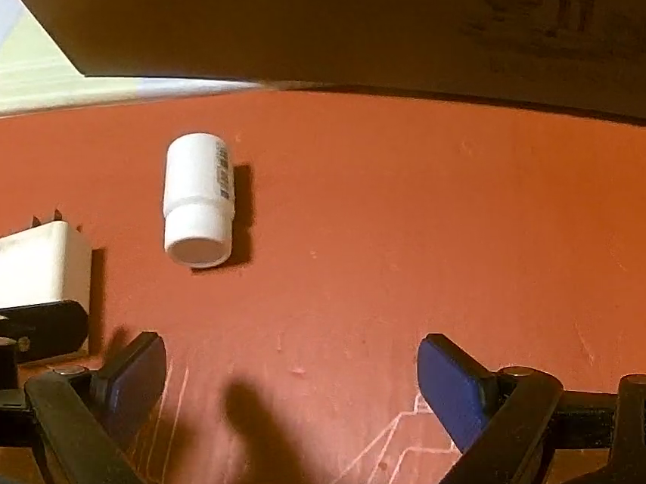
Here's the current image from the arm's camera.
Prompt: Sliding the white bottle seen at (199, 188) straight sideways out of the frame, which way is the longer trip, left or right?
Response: Right

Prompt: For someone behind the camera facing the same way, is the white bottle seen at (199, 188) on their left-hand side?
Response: Yes

